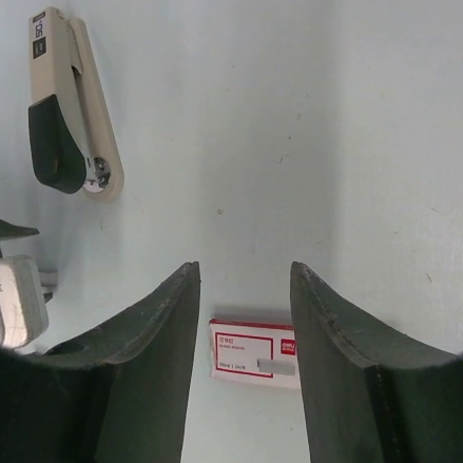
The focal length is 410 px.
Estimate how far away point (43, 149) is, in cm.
26.7
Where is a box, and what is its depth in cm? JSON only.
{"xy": [253, 354], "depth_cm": 27.1}
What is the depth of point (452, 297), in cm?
23.8
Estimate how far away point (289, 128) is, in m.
0.271
